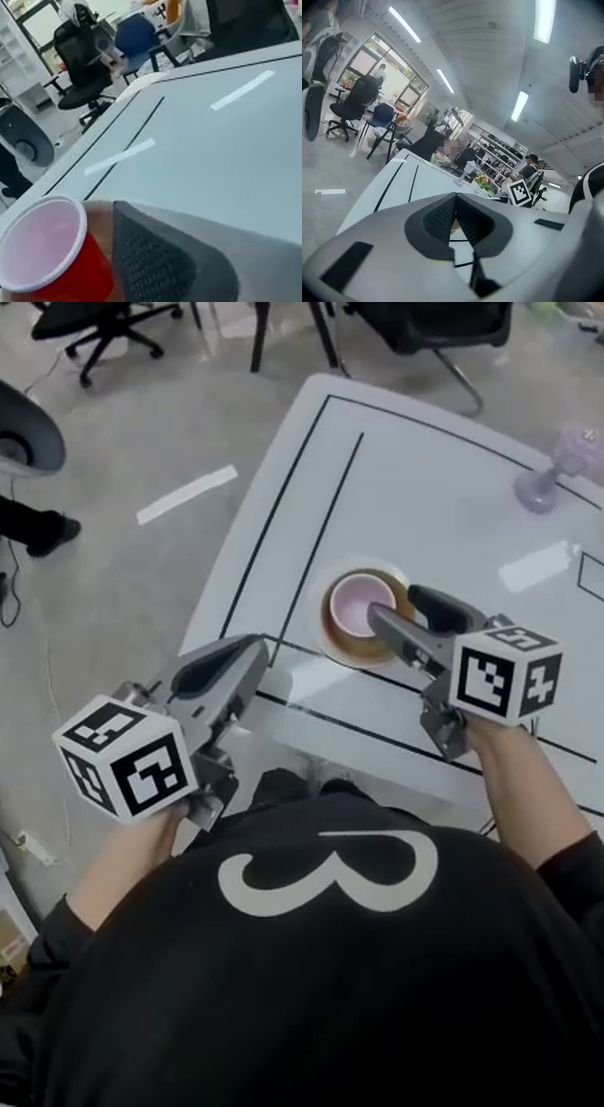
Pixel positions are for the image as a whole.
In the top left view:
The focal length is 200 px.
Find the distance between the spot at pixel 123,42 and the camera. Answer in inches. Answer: roughly 75.4in
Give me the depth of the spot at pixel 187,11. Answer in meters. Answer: roughly 1.189m
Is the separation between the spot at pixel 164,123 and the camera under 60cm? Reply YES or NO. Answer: YES
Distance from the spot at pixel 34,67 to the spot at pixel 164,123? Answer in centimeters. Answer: roughly 389.3cm
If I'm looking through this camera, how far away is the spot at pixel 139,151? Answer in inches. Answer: roughly 11.8in
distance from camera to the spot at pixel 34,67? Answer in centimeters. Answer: roughly 322.4cm
